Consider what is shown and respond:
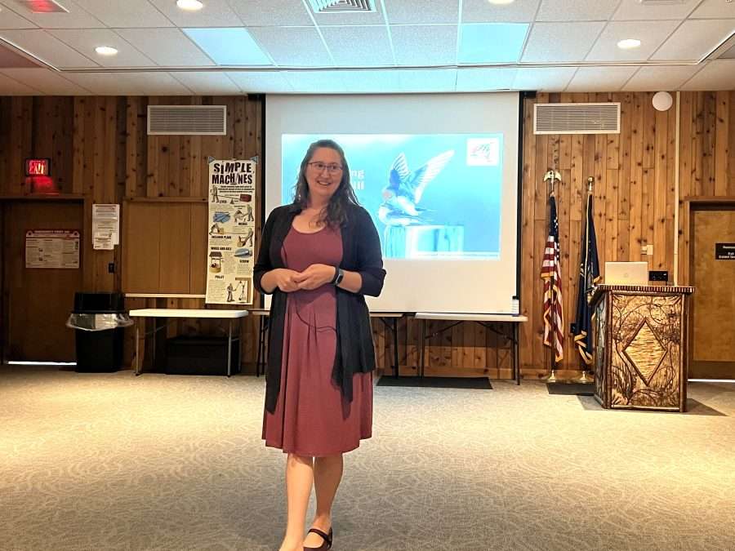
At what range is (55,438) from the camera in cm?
400

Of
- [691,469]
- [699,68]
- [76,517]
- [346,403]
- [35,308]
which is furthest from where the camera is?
[35,308]

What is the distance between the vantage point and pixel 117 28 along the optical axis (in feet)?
16.8

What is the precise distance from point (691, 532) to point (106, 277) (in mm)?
6297

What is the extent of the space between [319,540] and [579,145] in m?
5.50

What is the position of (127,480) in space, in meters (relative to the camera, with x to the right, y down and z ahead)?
(-1.19, 1.02, 3.20)

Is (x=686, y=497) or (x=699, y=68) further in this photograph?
(x=699, y=68)

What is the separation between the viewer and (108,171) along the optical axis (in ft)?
23.4

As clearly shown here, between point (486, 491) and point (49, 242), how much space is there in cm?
620

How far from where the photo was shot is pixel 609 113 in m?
6.63

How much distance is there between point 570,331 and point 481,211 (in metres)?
1.54

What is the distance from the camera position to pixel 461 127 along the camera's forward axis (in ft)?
22.1

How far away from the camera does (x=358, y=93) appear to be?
6.82 m

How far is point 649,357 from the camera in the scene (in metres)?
4.95

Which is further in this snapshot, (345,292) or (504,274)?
(504,274)

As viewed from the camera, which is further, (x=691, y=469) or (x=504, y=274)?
(x=504, y=274)

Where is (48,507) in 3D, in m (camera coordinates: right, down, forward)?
(-1.39, 1.01, 2.81)

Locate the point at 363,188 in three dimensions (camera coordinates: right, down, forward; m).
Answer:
(-0.05, -0.92, 6.79)

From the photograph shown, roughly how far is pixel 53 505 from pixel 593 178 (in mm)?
5694

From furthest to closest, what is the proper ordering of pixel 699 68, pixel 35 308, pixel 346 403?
1. pixel 35 308
2. pixel 699 68
3. pixel 346 403

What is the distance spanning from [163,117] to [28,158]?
1606 mm

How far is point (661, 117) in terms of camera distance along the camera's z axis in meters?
6.61

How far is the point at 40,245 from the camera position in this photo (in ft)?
24.3
